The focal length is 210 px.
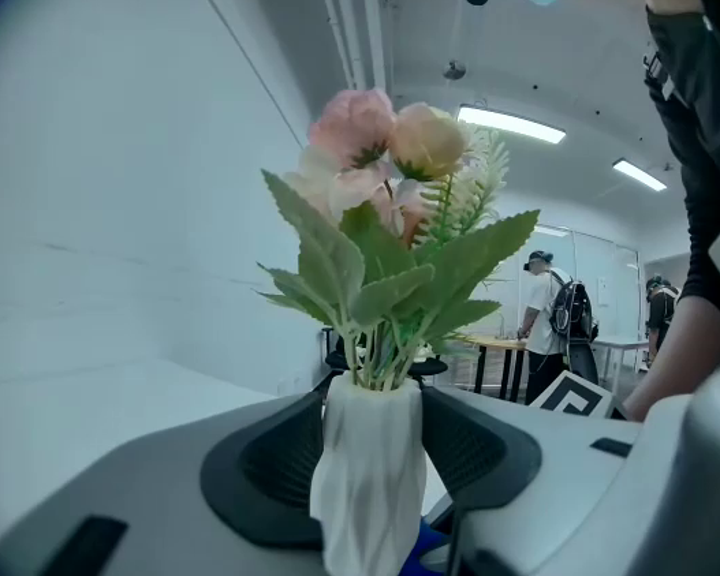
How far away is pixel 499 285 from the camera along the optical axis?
7.866 ft

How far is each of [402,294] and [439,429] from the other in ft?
0.196

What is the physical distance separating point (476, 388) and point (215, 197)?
286.0cm

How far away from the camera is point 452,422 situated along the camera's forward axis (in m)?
0.065

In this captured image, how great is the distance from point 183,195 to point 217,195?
18.0 cm

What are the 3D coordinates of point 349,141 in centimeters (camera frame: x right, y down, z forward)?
(-0.5, -6.5, 8.1)

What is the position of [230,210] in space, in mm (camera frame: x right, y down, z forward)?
(-607, -362, 851)

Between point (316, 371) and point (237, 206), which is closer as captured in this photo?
point (237, 206)

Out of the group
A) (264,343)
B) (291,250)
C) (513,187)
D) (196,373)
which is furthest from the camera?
(513,187)

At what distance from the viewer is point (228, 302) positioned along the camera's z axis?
901 mm

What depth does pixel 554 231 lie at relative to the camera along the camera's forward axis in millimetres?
2293

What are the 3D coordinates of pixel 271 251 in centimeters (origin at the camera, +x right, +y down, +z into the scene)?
(-55.4, -22.7, 122.7)

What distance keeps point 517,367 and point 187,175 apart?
299.2 cm

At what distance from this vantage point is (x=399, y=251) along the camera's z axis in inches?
3.15

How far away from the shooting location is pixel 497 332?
7.440ft

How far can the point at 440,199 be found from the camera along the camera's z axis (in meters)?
0.096

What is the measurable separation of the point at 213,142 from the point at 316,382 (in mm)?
2151

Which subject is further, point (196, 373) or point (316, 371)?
point (316, 371)

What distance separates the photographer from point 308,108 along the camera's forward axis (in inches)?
53.97

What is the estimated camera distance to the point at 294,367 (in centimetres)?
160.6

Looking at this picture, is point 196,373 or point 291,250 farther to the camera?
point 291,250

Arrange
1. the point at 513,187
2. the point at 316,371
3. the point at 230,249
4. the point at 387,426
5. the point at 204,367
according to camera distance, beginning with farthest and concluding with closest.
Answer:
1. the point at 513,187
2. the point at 316,371
3. the point at 230,249
4. the point at 204,367
5. the point at 387,426

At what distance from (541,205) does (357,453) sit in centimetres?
378.8
